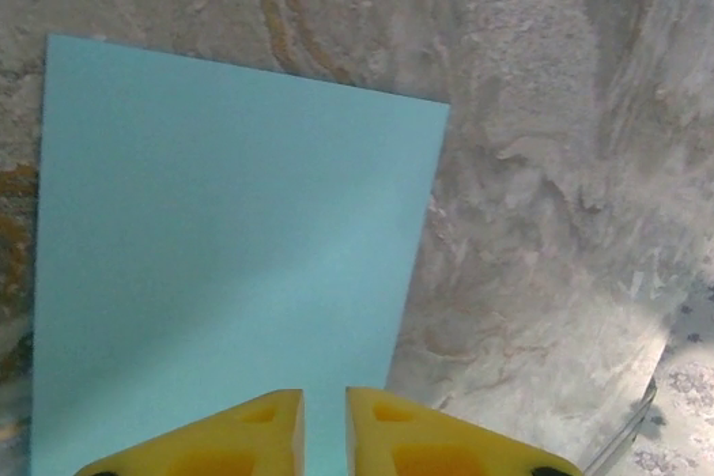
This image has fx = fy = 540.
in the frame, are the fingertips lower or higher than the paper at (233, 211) Lower.
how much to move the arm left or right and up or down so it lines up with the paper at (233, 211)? Left: 1.7 centimeters; up: 2.8 centimeters.
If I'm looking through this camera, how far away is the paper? Approximately 10.3 centimeters.
